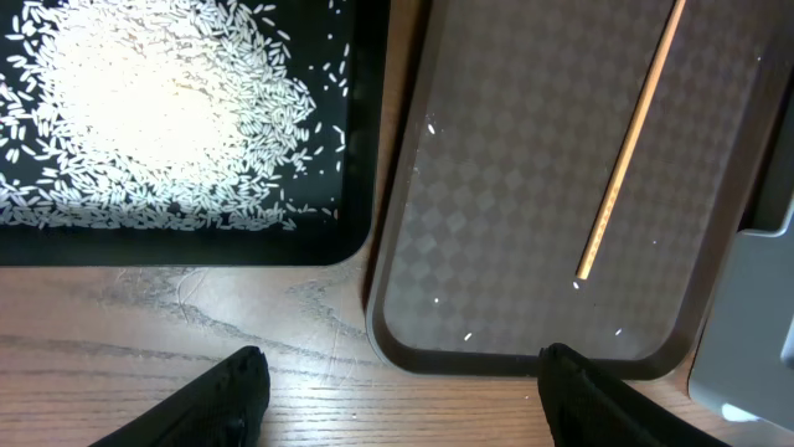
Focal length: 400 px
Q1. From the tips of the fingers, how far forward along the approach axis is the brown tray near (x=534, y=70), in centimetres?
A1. 20.6 centimetres or so.

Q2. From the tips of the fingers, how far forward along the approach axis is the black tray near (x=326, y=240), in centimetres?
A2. 13.6 centimetres or so.

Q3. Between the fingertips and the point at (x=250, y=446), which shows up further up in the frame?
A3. In the frame, the fingertips appear further up.

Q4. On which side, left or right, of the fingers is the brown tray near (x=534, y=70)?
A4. Looks like right.

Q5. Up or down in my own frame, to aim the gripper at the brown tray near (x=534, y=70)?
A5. You'd move up.

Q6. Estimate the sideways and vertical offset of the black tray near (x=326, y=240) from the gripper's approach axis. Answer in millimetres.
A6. Move 42 millimetres to the left and 39 millimetres down.

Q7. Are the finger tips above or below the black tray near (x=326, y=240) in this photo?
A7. The finger tips appear below the black tray near (x=326, y=240) in the photo.

